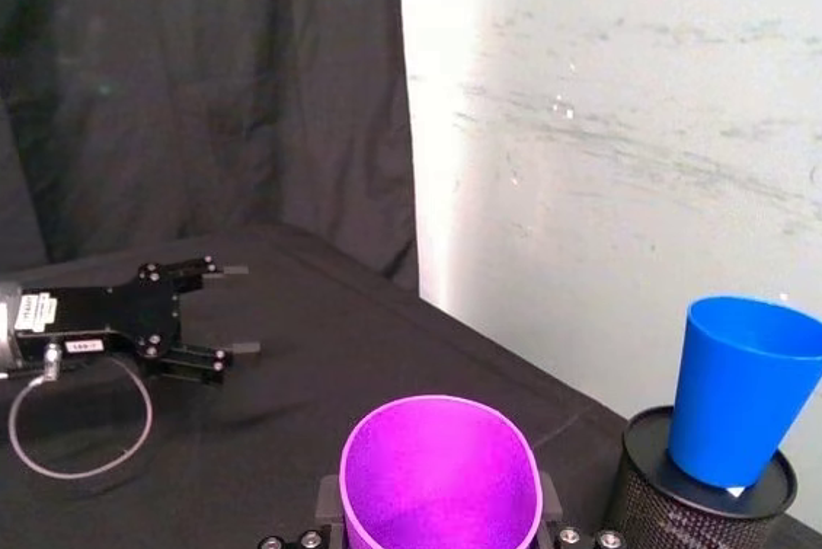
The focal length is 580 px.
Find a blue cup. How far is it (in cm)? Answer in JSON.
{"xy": [758, 357], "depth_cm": 24.2}
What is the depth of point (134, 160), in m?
0.767
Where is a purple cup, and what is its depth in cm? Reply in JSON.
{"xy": [441, 492], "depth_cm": 17.6}
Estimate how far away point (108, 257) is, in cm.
77.1
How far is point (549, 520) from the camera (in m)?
0.148
